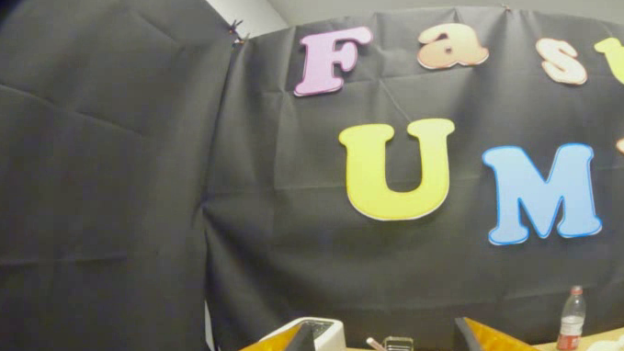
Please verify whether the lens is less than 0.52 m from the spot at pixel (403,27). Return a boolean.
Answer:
False
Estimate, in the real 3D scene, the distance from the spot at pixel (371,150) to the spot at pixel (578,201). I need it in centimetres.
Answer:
67.3 cm.
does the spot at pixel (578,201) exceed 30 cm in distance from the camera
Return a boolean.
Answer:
True
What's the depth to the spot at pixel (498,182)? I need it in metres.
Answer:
0.707 m.
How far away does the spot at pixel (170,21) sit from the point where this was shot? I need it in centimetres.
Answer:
99.1 cm.
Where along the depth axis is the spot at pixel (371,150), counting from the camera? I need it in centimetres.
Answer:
89.2 cm.
